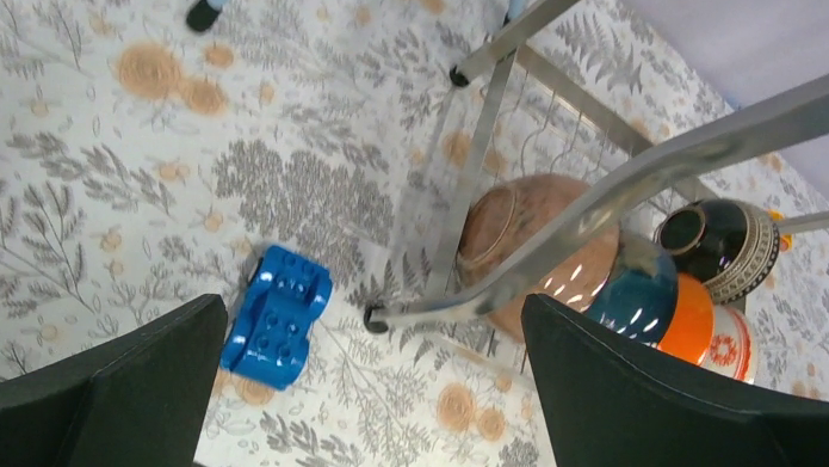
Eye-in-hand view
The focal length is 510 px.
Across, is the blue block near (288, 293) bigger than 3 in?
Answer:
nope
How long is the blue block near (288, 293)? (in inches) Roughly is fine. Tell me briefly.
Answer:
4 in end to end.
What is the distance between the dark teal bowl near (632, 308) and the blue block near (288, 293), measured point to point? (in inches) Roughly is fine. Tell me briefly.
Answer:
About 10 in.
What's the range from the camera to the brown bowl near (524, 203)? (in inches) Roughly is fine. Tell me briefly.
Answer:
Estimated at 14 in.
